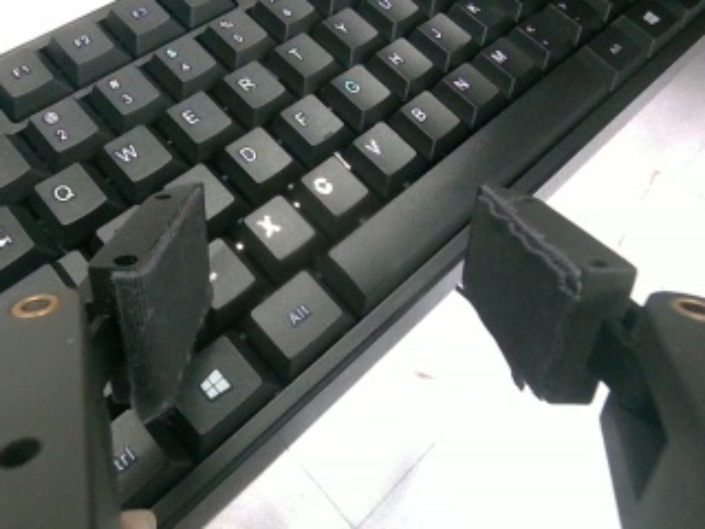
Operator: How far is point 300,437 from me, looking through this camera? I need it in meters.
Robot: 0.115 m.
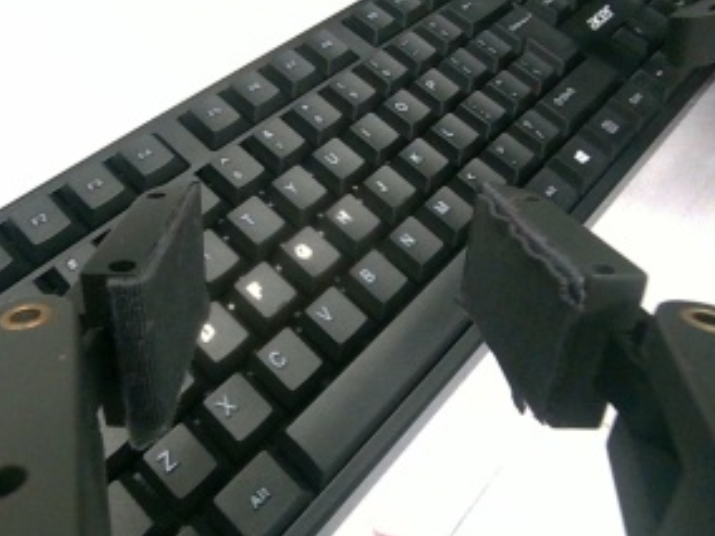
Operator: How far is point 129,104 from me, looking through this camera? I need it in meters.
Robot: 0.204 m.
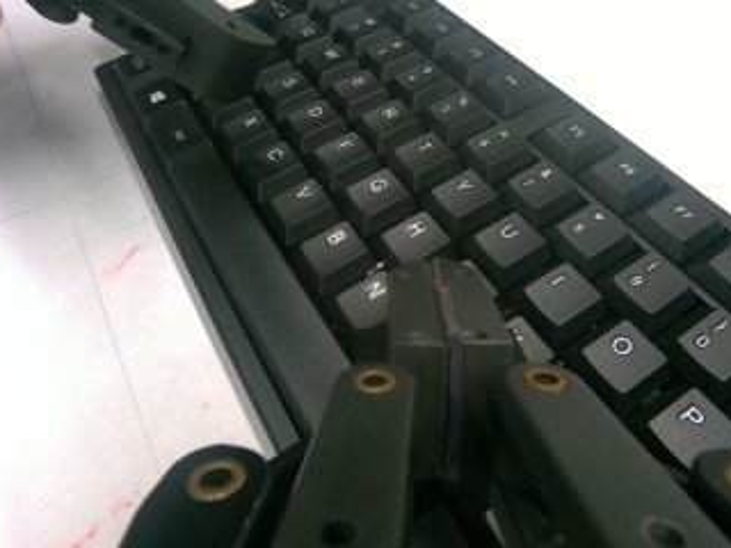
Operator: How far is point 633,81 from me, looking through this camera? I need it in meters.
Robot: 0.186 m.
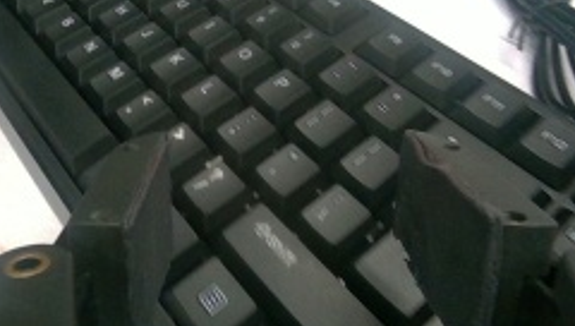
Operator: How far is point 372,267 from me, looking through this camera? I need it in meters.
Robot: 0.130 m.
